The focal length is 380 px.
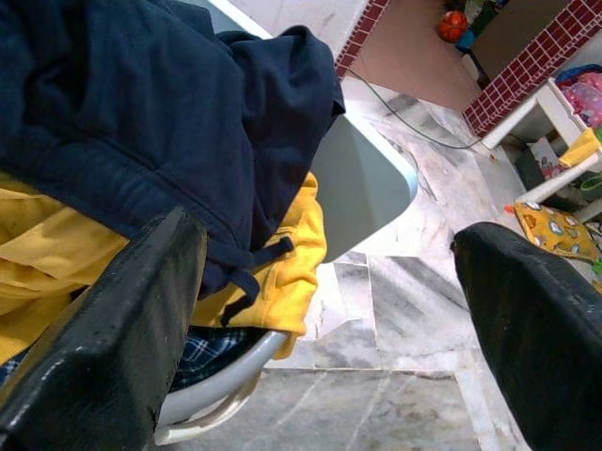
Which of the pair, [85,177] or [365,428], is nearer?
[85,177]

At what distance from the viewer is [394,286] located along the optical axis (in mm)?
1164

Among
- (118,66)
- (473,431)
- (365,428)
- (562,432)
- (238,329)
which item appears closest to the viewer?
(562,432)

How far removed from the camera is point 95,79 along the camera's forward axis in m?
0.203

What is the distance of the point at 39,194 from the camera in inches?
7.98

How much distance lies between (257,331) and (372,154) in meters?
0.223

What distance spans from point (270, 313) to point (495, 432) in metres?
1.050

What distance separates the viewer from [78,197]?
0.196m

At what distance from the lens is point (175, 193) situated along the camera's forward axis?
229mm

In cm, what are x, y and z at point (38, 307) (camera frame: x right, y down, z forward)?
(-17.0, 5.6, 24.4)

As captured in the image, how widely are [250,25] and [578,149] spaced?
61.75 inches

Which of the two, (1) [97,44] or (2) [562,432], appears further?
(1) [97,44]

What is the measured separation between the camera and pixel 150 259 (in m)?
0.071

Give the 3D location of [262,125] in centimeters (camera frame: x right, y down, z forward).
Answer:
(-3.0, -7.8, 30.3)

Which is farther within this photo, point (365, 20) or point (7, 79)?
point (365, 20)

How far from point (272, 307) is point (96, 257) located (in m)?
0.138

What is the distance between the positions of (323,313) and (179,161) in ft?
2.786

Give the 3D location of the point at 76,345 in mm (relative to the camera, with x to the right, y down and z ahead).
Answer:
(-32, 18, 54)

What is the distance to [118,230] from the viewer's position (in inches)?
8.29

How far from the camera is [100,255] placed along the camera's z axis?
230 mm

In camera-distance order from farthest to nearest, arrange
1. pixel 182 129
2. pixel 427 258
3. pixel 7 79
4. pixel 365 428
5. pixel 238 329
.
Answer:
pixel 427 258
pixel 365 428
pixel 238 329
pixel 182 129
pixel 7 79

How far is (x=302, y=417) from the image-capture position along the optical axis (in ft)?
2.804

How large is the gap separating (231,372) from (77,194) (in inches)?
6.30
